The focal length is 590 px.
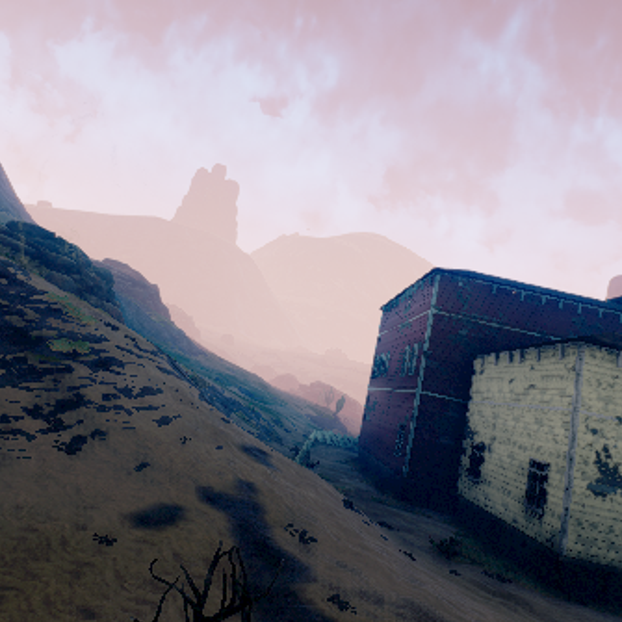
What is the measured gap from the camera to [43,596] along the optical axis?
31.2 feet

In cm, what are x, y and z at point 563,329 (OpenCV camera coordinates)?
(1284, 78, 3041)

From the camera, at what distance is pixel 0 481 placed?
12.7 meters

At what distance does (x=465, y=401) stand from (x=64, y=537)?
21841 millimetres

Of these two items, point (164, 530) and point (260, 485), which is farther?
point (260, 485)

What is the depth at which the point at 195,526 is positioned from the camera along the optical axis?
13126 millimetres

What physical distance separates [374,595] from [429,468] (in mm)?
17340

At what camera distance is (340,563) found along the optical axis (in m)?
13.6

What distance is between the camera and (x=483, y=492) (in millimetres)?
24543

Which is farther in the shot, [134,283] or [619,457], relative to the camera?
[134,283]

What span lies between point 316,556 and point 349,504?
5.68 meters

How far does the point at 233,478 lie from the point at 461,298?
58.8 ft

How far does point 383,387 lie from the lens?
129 ft

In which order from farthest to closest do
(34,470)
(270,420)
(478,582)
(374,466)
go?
1. (270,420)
2. (374,466)
3. (478,582)
4. (34,470)

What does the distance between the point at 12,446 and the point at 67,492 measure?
2.12 m

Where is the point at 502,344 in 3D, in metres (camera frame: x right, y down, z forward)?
(9.61, 1.50, 30.16)

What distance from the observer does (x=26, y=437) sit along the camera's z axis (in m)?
14.6

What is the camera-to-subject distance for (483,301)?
99.6 feet

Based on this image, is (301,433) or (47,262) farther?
(301,433)

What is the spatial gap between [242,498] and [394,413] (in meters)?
20.0

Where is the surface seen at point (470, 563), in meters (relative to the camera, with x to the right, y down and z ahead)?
(4.87, 7.49, 19.27)

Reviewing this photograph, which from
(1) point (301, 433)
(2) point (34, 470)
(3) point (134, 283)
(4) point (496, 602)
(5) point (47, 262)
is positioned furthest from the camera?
(3) point (134, 283)

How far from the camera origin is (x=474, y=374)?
2831cm
